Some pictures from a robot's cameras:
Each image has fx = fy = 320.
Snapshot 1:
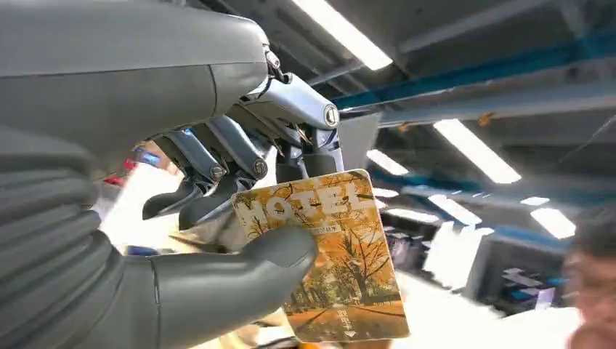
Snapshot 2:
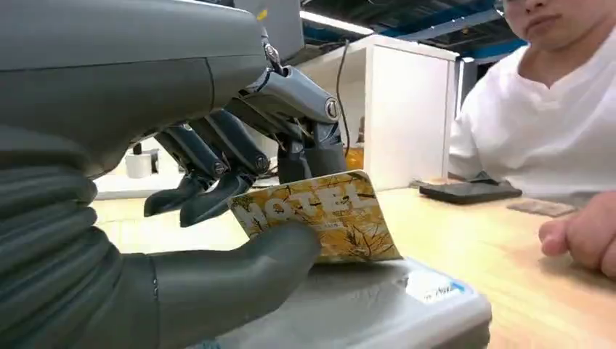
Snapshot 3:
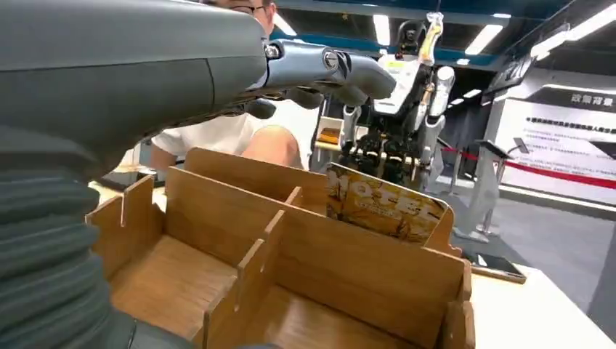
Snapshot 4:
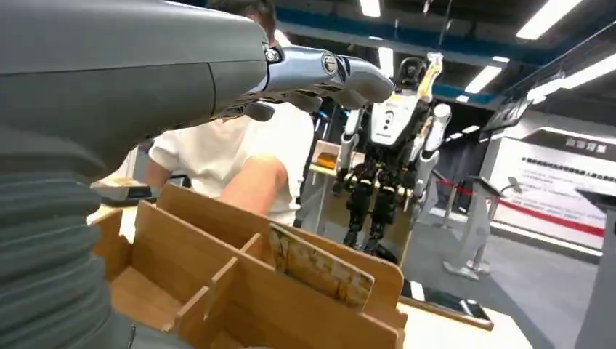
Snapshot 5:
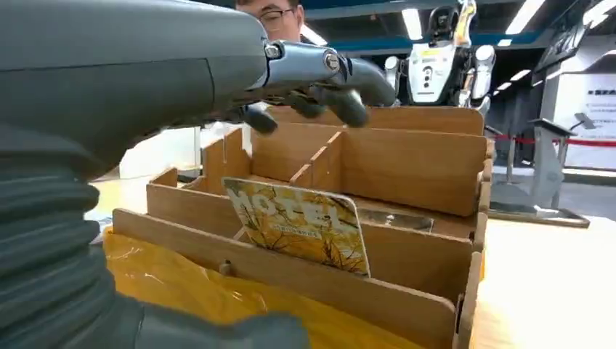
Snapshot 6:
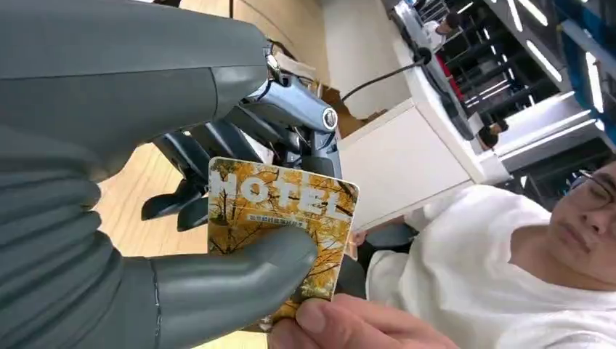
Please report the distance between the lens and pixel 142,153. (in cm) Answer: It's 33.0 centimetres away.
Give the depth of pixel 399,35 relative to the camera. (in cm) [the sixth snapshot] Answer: 46.0 centimetres, roughly.
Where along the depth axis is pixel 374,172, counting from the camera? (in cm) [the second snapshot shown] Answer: Its depth is about 50.3 centimetres.
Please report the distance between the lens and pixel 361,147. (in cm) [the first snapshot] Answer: It's 60.7 centimetres away.
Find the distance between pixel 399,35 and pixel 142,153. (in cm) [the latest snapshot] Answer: 38.2 centimetres
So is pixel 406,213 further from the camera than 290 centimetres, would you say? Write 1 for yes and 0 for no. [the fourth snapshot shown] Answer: 0
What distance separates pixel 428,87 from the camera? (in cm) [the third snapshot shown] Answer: I'd estimate 196.9 centimetres.
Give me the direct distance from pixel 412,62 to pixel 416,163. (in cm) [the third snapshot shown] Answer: Looks like 64.9 centimetres.
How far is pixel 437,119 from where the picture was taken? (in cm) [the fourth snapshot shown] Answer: I'd estimate 194.1 centimetres.
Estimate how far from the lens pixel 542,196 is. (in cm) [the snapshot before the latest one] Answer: About 300.5 centimetres from the camera.
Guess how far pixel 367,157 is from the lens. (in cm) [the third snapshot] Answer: About 225.3 centimetres.
